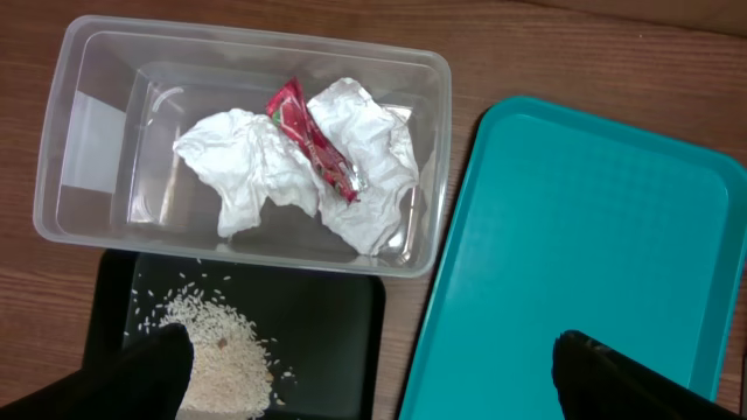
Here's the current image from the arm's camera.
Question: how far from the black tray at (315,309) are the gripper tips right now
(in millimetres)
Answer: 310 mm

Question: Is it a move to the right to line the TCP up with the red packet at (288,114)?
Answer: no

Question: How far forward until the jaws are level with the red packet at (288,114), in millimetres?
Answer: 298 mm

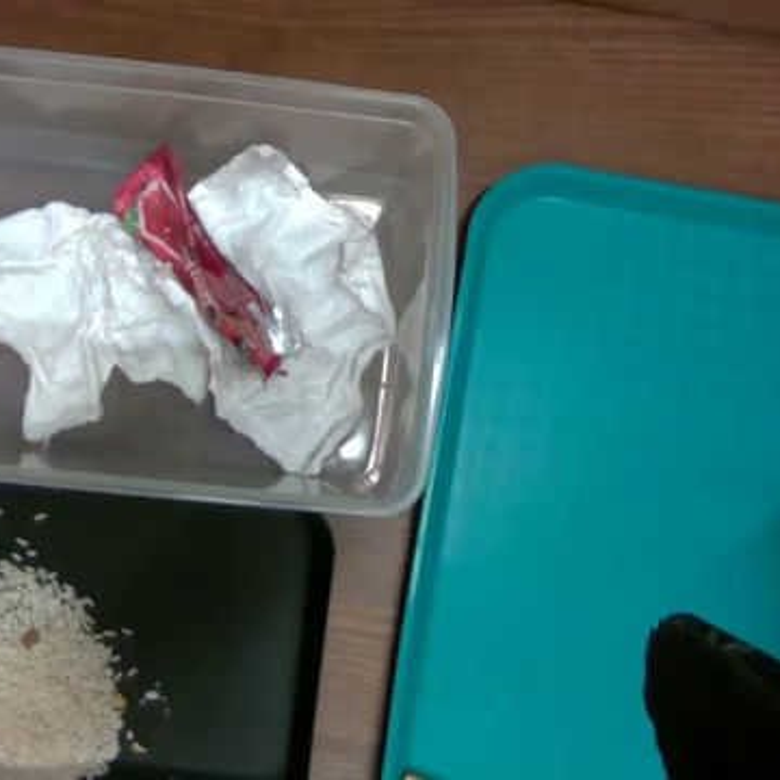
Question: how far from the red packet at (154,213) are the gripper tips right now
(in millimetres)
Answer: 307 mm

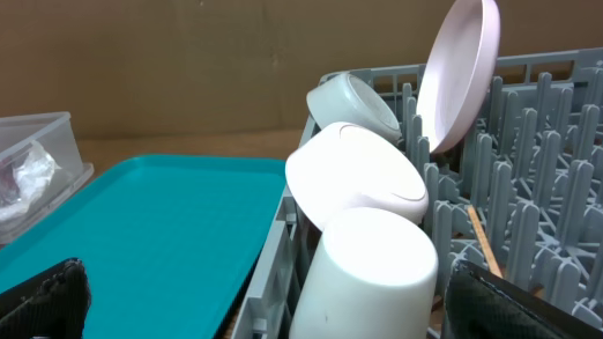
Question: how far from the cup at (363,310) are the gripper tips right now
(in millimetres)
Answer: 93 mm

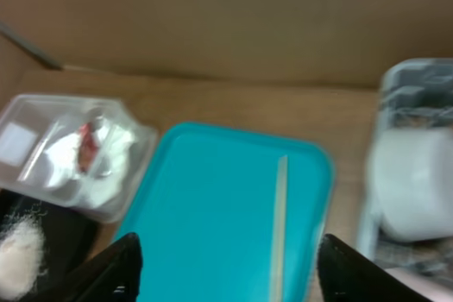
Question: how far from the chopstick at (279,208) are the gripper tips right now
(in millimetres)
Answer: 320 mm

